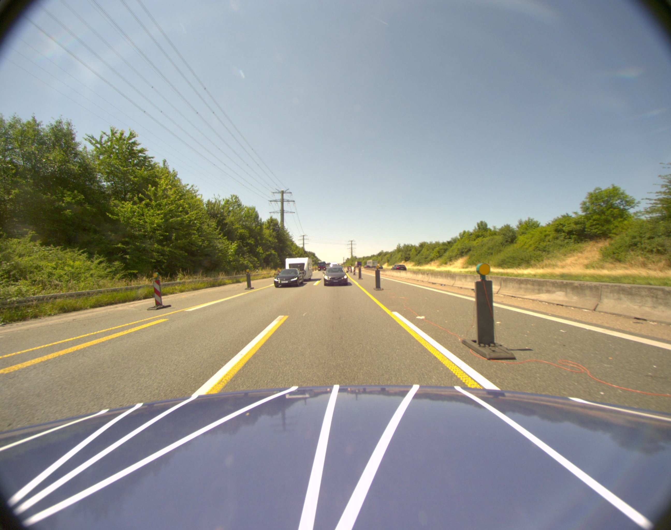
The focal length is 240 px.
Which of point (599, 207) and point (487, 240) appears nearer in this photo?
point (599, 207)

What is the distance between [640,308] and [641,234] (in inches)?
1176

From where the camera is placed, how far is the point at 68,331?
690 cm

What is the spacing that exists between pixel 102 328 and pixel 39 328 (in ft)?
7.41

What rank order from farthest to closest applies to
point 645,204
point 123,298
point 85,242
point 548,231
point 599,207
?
point 548,231
point 599,207
point 645,204
point 85,242
point 123,298

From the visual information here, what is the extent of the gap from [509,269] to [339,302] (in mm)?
37183

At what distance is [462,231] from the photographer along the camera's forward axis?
249 ft

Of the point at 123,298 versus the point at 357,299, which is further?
the point at 123,298

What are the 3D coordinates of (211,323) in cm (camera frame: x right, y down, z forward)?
(-384, 171, 721)

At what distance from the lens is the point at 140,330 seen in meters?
6.78

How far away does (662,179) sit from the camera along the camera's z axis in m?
22.7

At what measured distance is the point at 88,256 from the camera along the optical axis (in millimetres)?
15493

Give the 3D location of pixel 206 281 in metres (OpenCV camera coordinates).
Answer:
(-11.11, 1.18, 20.14)

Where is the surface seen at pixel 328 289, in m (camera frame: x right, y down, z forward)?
(-0.55, 1.48, 16.27)

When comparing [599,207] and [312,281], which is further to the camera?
[599,207]

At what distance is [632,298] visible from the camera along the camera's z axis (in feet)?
19.6

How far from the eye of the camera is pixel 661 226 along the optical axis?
22.2m

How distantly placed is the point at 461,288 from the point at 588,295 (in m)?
6.83

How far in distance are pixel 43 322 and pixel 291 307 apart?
8772mm

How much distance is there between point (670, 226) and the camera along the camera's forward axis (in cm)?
2184

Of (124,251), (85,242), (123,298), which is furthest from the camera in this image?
(124,251)

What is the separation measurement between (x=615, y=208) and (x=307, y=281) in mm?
39569

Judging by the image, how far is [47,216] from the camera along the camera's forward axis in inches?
583
